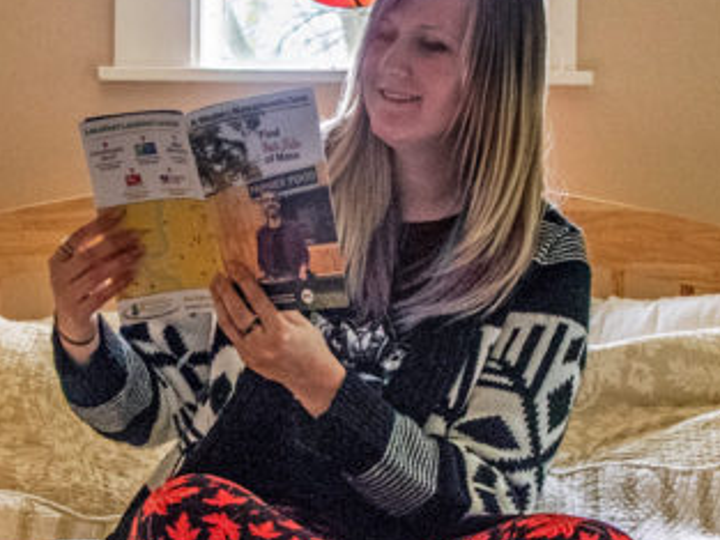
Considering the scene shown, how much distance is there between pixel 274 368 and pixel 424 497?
19 centimetres

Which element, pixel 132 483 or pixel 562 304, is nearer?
pixel 562 304

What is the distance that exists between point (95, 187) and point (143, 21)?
3.97 feet

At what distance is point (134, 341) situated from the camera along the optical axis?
73.4 inches

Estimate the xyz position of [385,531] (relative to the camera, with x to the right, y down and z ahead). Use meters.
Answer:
(0.02, 0.25, 1.72)

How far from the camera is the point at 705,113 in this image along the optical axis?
284 centimetres

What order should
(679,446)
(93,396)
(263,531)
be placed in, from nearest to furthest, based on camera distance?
1. (263,531)
2. (93,396)
3. (679,446)

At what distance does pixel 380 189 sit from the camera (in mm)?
1882

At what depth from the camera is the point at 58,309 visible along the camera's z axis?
1717 millimetres

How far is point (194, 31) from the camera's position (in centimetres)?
280

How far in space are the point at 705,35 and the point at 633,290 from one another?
1.44ft

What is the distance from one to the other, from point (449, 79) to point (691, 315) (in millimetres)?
828

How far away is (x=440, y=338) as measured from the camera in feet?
5.69

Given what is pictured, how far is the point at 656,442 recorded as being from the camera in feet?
7.27

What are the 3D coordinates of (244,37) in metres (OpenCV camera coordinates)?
(-0.19, -0.39, 2.93)

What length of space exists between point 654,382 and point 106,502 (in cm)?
72

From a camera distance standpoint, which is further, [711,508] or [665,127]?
[665,127]

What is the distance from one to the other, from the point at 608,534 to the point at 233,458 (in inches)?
15.3

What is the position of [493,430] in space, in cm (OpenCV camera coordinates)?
(13, 15, 169)

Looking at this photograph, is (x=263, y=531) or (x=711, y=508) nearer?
(x=263, y=531)

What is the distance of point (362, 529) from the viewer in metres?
1.72

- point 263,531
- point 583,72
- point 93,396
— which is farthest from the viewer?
point 583,72

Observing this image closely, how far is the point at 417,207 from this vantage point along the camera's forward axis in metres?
1.87
